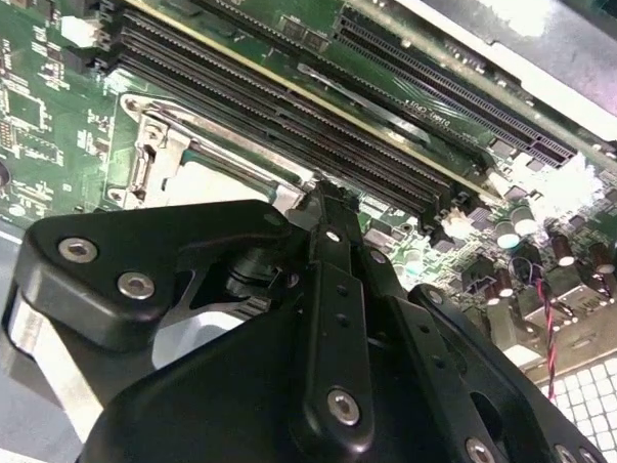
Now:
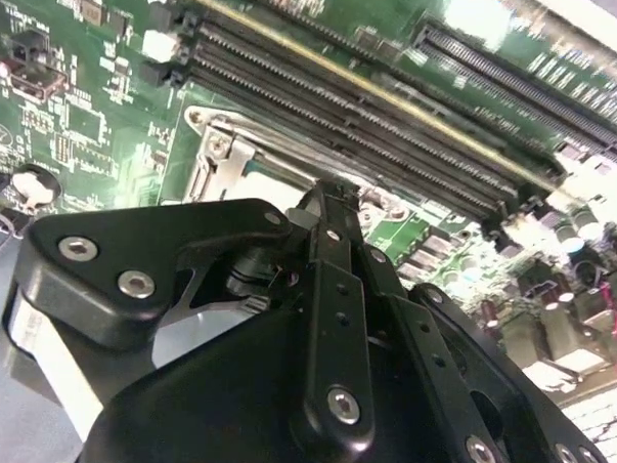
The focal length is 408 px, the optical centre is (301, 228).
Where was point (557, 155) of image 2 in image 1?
[489, 150]
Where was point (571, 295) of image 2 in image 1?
[510, 291]
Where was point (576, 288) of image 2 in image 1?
[518, 284]
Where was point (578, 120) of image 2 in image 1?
[501, 115]
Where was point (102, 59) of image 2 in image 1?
[34, 44]
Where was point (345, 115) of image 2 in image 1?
[276, 105]
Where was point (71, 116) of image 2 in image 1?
[10, 101]
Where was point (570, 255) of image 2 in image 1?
[510, 251]
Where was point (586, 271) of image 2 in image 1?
[523, 268]
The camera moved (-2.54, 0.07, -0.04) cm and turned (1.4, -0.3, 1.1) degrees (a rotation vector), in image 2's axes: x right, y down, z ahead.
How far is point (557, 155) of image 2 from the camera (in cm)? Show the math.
Match in image 1: (489, 150)
Lens distortion: small
Without the rotation = (489, 150) rotated by (-1.4, 0.3, -1.1) degrees = (489, 157)
Shift in x = 489 - 557 = -68 px
Pixels from centre = 489 - 301 = 188 px
Depth = (focal length * move right - pixels from centre * move ahead) / shift = (408 * (-2.54) - 188 * (-0.04)) / (-68) = (-1036.32 - (-7.52)) / (-68) = -1028.8 / (-68) = 15.1 cm
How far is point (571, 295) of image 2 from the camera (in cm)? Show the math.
Match in image 1: (510, 291)
Lens distortion: small
Without the rotation = (510, 291) rotated by (-1.4, 0.3, -1.1) degrees = (515, 297)
Shift in x = 515 - 571 = -56 px
Pixels from centre = 515 - 301 = 214 px
Depth = (focal length * move right - pixels from centre * move ahead) / shift = (408 * (-2.54) - 214 * (-0.04)) / (-56) = (-1036.32 - (-8.56)) / (-56) = -1027.76 / (-56) = 18.4 cm
